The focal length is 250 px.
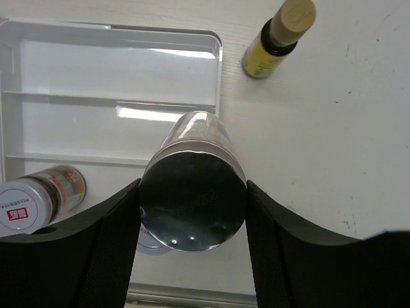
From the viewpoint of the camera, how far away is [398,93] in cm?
34.3

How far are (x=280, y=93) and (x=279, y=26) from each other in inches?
6.02

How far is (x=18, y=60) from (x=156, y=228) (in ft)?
1.107

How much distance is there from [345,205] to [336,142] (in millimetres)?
94

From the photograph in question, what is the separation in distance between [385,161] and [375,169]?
0.061 feet

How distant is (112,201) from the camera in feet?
0.351

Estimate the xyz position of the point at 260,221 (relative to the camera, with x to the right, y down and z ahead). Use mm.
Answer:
(23, 27, 105)

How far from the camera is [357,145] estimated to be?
0.351 m

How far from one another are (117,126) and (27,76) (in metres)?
0.135

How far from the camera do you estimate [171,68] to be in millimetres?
333

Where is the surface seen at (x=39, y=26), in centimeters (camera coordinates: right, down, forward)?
(-19.6, -15.5, 29.4)

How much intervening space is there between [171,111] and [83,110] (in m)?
0.119

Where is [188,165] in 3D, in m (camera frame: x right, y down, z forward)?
(-0.008, 0.004, 0.120)

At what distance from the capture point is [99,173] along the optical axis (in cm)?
35.1

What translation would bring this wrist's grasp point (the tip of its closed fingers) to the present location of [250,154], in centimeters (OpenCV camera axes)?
(6.9, -2.1, 20.4)

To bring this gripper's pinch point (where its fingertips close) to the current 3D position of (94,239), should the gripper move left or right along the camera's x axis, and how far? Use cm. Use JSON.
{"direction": "left", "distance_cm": 3.0}

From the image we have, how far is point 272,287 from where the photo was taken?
3.38 inches

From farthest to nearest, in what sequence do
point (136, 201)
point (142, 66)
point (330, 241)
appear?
point (142, 66), point (136, 201), point (330, 241)

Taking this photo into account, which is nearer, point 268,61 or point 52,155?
point 268,61

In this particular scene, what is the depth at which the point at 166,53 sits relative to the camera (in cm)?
33.0

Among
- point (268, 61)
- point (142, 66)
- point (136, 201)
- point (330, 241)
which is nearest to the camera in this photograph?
point (330, 241)

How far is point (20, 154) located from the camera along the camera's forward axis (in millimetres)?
338

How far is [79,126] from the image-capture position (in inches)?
13.45

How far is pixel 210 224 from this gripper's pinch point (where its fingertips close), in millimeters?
30

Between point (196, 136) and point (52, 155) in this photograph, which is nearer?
point (196, 136)

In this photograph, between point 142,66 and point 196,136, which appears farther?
point 142,66

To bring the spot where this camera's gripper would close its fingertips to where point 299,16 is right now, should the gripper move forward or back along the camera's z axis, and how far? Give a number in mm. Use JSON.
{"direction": "forward", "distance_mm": 40}
